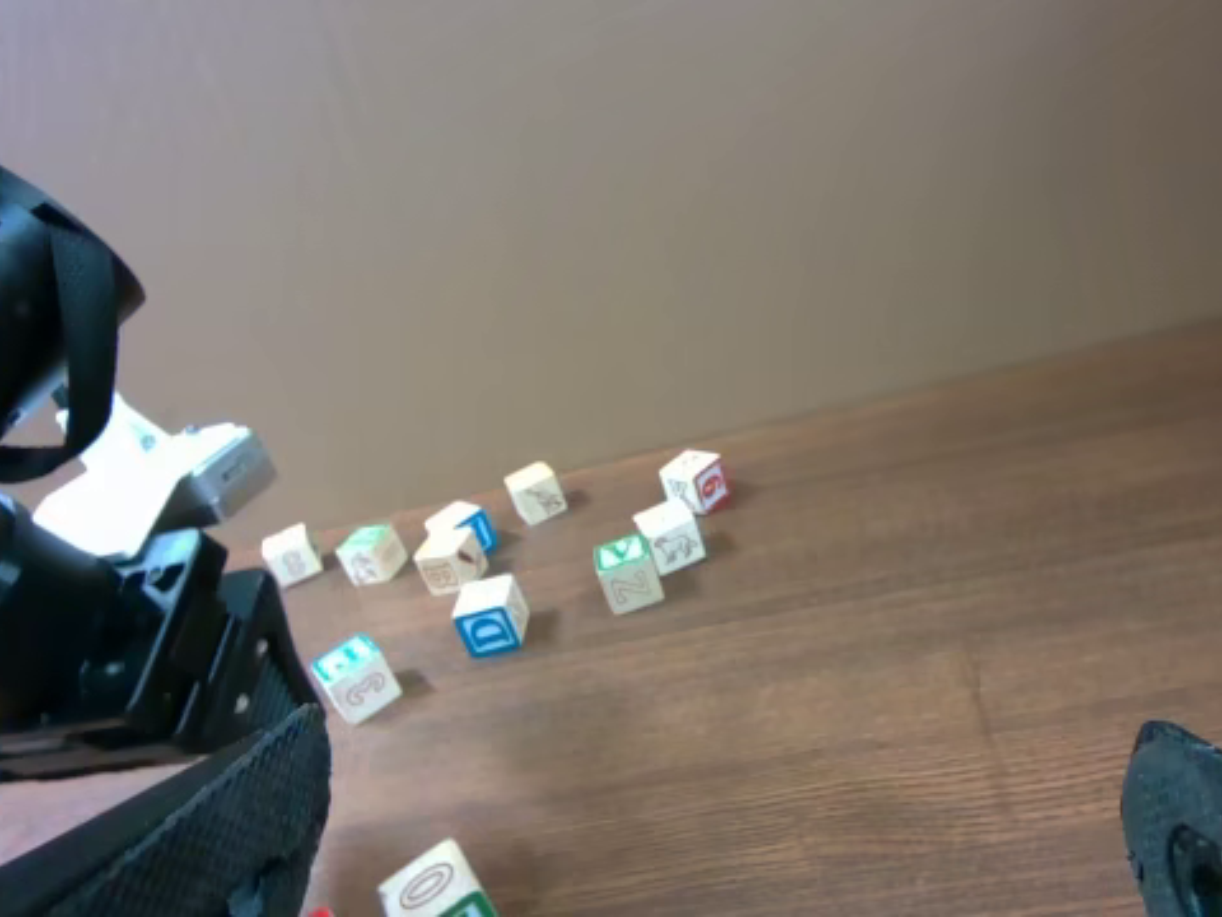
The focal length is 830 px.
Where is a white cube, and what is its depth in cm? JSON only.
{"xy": [355, 673], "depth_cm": 42.3}
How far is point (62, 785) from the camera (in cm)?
44.7
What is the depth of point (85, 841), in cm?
6.4
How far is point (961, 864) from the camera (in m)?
0.27
